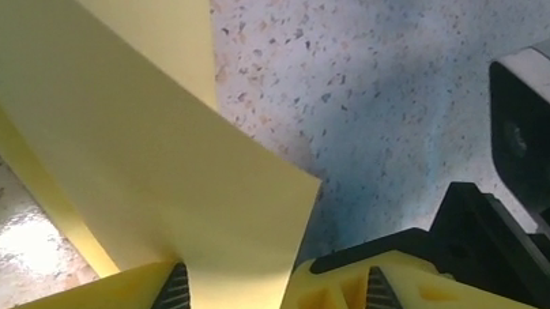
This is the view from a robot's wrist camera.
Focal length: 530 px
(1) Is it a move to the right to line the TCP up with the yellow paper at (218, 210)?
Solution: no
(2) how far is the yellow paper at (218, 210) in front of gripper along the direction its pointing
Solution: 14mm
